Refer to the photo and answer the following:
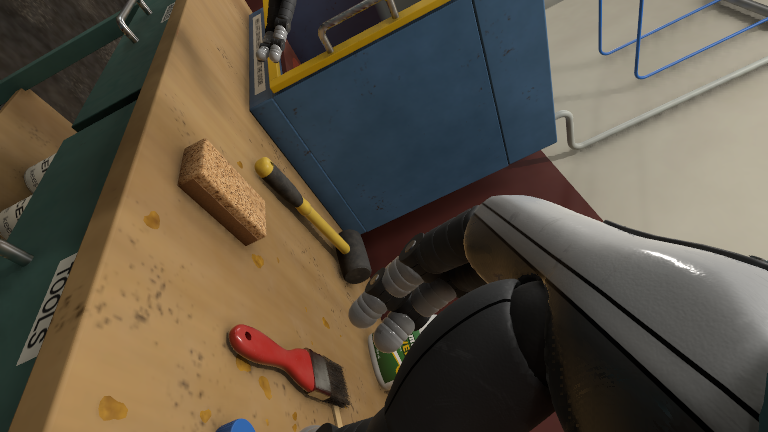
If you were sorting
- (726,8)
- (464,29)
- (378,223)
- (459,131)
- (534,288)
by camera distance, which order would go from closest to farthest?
(534,288) < (464,29) < (459,131) < (378,223) < (726,8)

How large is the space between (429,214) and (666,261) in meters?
1.005

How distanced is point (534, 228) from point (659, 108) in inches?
43.36

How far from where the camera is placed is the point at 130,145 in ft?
1.218

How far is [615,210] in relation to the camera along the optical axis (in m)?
0.878

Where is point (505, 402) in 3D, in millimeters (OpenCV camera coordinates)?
(23, 36, 78)

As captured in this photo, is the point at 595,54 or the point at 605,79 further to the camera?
the point at 595,54

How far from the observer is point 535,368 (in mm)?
78

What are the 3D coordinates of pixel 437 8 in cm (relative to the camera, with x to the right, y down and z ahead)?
(8.7, -33.6, 65.8)

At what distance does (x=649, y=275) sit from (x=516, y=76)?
78.7 centimetres

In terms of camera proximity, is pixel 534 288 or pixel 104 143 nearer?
pixel 534 288

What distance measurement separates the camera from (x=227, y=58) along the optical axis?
713 mm

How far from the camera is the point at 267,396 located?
1.237ft

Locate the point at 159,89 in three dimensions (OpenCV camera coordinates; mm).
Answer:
(-244, -137, 442)

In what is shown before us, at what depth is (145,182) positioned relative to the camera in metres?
0.348

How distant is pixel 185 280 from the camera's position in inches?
13.41

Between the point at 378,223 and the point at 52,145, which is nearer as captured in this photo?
the point at 378,223

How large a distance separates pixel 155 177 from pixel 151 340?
0.154 metres

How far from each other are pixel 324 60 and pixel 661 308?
68.2cm

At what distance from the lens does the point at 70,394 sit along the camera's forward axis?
213 millimetres

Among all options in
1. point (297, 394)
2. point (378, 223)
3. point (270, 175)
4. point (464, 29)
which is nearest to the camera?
point (297, 394)

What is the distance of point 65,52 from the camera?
1.006 m

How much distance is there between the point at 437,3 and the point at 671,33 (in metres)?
0.885
